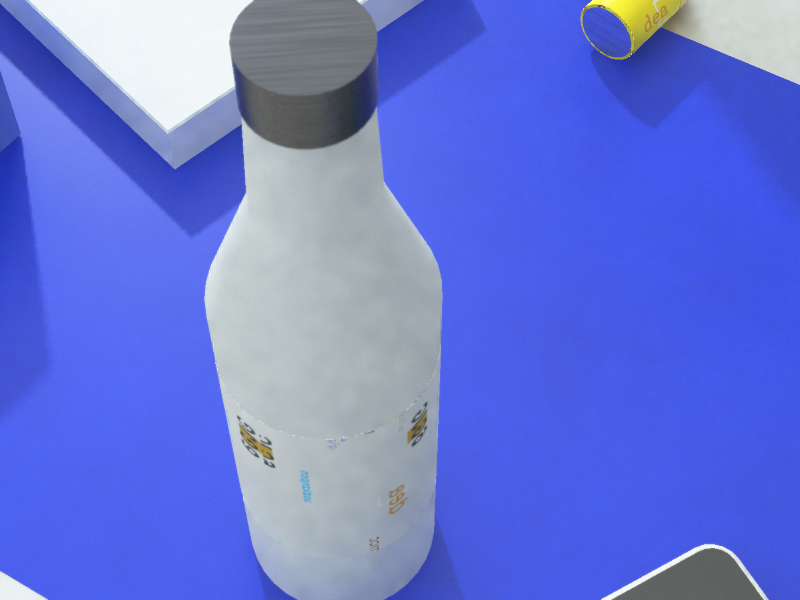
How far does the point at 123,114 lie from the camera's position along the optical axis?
0.60 m

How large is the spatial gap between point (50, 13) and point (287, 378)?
28.1cm

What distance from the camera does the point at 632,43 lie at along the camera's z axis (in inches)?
23.70

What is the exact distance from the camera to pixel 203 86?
0.58 meters

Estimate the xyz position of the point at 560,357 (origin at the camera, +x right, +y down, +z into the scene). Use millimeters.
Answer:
(56, 20, 543)

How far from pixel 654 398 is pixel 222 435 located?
0.15 m

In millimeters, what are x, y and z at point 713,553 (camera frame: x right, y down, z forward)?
(99, 80, 495)

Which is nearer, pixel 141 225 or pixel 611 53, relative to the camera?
pixel 141 225

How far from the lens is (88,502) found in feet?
1.69

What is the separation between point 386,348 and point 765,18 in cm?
32.1

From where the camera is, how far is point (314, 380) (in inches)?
14.76

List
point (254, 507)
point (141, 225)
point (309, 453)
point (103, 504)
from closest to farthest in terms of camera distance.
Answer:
point (309, 453), point (254, 507), point (103, 504), point (141, 225)

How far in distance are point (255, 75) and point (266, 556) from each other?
21.4 centimetres

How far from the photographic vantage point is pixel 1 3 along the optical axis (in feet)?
2.08

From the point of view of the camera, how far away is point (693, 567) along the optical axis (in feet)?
1.61

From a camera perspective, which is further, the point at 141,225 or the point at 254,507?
the point at 141,225

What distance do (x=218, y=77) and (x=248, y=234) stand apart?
9.29 inches

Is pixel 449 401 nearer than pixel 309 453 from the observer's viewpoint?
No

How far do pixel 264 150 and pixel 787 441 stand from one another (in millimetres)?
265

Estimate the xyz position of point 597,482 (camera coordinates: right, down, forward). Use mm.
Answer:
(65, 60, 517)

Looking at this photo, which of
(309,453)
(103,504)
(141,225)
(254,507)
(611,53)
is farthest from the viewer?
(611,53)

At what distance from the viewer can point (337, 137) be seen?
1.053ft

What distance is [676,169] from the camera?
0.59m
